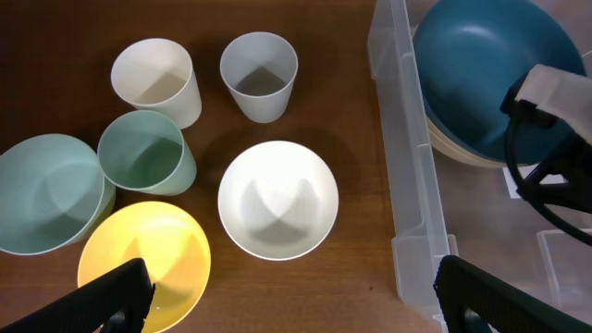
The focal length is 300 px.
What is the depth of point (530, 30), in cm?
34.9
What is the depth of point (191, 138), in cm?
36.2
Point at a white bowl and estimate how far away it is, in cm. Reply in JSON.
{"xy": [278, 195], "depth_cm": 34.5}
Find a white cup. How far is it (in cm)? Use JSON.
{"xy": [153, 74], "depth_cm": 33.5}
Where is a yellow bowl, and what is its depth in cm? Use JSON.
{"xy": [151, 231], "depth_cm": 32.5}
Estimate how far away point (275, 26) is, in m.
0.415
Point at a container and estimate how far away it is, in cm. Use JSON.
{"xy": [457, 214], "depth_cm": 34.7}
